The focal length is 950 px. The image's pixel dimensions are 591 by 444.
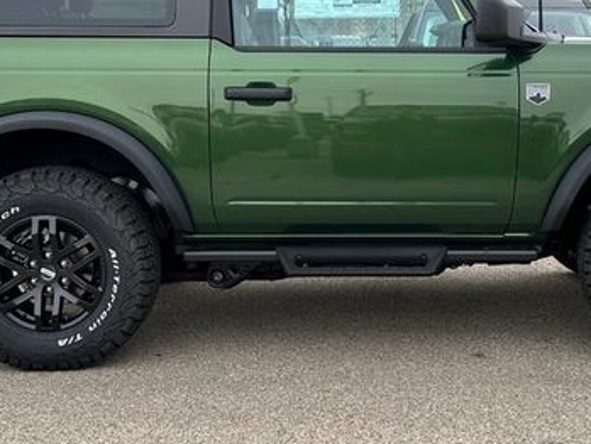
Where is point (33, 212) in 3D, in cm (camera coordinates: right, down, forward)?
(-109, -4, 406)

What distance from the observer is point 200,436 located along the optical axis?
353 cm

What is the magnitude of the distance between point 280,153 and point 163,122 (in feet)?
1.61

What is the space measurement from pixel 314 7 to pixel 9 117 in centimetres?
133

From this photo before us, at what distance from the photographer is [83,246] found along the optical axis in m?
4.10

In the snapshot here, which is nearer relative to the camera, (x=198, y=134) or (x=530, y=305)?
(x=198, y=134)

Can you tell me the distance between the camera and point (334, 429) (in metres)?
3.53

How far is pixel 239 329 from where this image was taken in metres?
4.79

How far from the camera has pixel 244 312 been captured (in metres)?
5.08

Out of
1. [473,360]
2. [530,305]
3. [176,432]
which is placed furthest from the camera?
[530,305]

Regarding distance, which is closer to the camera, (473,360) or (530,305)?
(473,360)

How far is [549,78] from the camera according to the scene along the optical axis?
3.83 m

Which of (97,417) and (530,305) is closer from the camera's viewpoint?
(97,417)

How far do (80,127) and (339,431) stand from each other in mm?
1601

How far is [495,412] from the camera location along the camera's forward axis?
362cm

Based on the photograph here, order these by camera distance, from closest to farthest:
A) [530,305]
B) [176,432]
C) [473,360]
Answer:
[176,432] < [473,360] < [530,305]

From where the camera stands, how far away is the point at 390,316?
4.92 m

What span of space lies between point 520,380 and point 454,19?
1.54m

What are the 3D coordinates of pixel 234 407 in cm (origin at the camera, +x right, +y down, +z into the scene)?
(-23, 72, 379)

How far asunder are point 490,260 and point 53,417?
187 centimetres

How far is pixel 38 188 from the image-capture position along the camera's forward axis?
4062 mm

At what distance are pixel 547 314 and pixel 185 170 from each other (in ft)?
6.80

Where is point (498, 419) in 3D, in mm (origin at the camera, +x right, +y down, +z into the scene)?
(759, 736, 3554)
